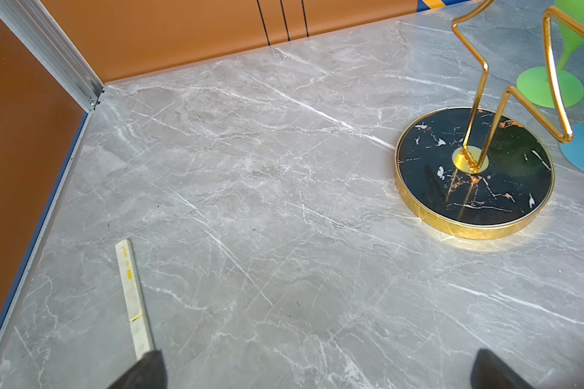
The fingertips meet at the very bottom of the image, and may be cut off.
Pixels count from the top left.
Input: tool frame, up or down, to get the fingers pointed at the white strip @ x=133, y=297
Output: down
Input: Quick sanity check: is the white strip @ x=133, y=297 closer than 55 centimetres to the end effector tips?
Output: yep
